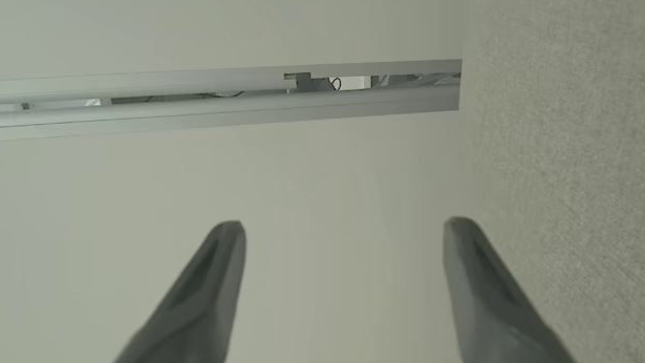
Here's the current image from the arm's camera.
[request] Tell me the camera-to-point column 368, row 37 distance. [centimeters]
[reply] 66.7cm.
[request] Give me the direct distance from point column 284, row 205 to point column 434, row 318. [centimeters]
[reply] 30.7cm.
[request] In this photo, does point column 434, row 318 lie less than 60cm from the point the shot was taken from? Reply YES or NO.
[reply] NO.
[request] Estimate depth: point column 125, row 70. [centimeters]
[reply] 66.9cm.
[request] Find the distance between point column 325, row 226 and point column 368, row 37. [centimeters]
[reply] 27.1cm.
